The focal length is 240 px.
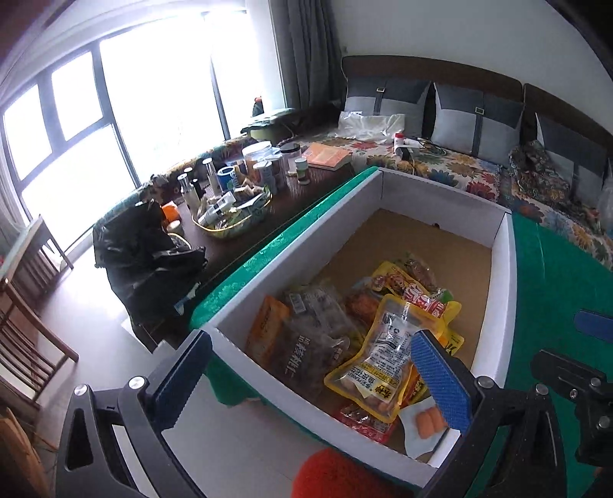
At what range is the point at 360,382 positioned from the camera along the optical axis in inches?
9.38

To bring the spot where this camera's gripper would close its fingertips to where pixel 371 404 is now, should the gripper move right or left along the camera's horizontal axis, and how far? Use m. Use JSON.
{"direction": "right", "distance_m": 0.069}

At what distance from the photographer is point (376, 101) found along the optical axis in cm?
114.5

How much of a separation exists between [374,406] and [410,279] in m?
0.21

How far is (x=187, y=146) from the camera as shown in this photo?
2.39 meters

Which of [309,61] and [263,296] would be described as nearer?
[263,296]

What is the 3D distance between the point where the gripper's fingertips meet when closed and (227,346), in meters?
0.14

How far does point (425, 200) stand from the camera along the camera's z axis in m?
0.46

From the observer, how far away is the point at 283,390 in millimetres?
191

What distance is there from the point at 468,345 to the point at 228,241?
62.0cm

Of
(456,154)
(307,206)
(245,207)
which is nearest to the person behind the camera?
(245,207)

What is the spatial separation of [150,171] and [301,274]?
2.78m

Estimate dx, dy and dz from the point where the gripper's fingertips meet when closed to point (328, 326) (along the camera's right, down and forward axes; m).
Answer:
(0.024, 0.043, 0.158)

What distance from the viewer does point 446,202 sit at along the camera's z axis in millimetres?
425

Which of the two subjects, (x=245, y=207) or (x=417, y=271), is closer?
(x=417, y=271)

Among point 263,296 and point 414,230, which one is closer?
point 263,296

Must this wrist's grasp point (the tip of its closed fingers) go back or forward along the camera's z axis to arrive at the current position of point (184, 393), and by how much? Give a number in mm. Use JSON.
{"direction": "back", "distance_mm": 57}

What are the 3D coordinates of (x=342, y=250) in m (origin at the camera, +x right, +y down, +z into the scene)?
(0.063, -0.027, 0.454)

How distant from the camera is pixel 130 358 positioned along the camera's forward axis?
106.9 centimetres

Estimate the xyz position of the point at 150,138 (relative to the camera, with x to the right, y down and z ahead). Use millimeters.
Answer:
(-1818, -1436, 1953)

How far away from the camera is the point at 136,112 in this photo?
1652 millimetres

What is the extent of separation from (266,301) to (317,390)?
5.27 inches

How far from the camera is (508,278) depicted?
0.788ft

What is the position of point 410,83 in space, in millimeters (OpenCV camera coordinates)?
(608, -1088, 1014)

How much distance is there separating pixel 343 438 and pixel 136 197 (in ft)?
3.85

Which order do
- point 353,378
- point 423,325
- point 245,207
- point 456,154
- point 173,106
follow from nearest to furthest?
point 353,378
point 423,325
point 245,207
point 456,154
point 173,106

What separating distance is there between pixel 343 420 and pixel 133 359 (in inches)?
57.50
